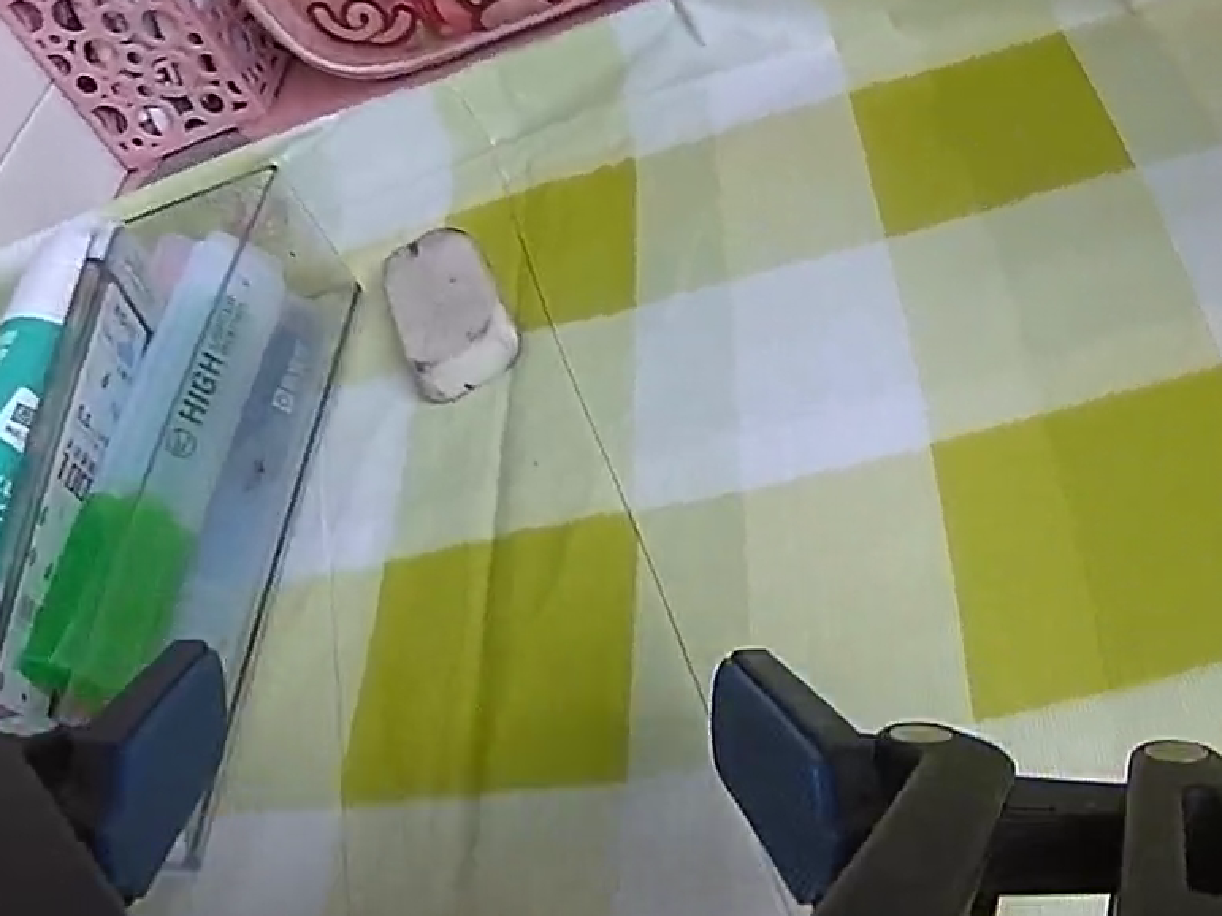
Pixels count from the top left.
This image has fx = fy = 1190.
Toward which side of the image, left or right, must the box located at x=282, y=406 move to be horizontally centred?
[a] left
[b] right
[b] right
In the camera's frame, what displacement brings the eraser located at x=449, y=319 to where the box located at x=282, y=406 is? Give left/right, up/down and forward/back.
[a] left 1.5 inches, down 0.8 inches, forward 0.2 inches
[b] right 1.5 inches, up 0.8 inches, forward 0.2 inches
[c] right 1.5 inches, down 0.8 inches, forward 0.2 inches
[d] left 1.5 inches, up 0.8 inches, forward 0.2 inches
[a] left 1.5 inches, down 0.8 inches, forward 0.2 inches
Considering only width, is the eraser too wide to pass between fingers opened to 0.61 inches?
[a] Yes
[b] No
[a] Yes
